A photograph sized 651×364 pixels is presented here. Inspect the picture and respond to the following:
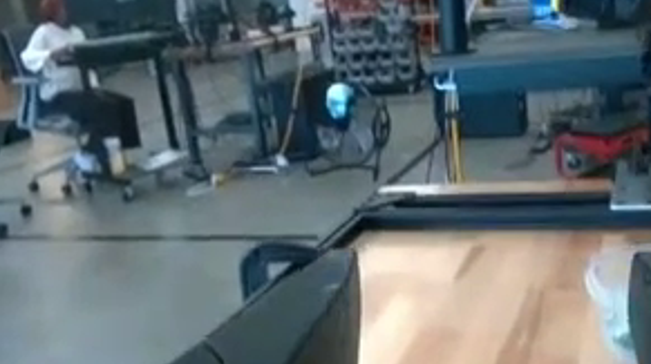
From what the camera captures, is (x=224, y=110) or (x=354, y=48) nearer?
(x=354, y=48)

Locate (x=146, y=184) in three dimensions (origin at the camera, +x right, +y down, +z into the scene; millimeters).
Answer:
(-861, 7, 3733)

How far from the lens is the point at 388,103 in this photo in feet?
12.41

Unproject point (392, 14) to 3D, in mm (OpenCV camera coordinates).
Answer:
(347, -851, 3637)

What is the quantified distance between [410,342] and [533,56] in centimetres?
63.1

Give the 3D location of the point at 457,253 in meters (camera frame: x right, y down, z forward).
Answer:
(0.104, 0.055, 0.558)

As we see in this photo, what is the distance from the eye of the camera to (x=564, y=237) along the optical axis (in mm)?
677

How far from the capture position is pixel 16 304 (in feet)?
8.79

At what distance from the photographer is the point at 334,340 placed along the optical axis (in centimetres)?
8.9

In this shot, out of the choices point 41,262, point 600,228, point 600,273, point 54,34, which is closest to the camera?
point 600,273

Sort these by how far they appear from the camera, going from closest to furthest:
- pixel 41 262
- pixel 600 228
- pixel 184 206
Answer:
pixel 600 228 → pixel 41 262 → pixel 184 206

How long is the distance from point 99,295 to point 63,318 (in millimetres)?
139

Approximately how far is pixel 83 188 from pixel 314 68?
131.7 centimetres

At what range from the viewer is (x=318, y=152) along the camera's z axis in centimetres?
361.7

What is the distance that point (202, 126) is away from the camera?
4.05m

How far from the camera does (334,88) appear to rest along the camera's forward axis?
3.47 meters

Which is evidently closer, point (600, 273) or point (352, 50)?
point (600, 273)

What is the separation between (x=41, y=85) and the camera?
3.68 metres

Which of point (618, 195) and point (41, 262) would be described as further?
point (41, 262)

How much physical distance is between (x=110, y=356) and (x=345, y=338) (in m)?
2.26

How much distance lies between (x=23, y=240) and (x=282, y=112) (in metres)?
1.27

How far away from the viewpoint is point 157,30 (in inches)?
147.92

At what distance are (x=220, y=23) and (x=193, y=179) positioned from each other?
3.074 feet
